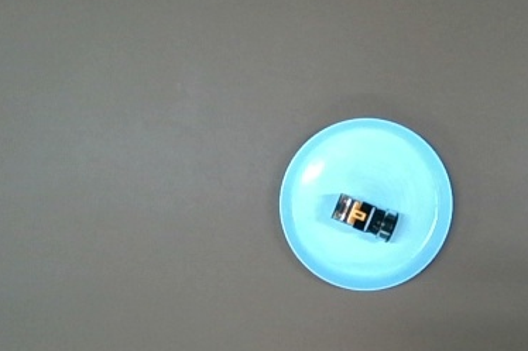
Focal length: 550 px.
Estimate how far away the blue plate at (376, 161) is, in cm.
59.5
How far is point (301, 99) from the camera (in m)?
0.606
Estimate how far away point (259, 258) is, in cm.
61.6
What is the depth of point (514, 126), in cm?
59.5
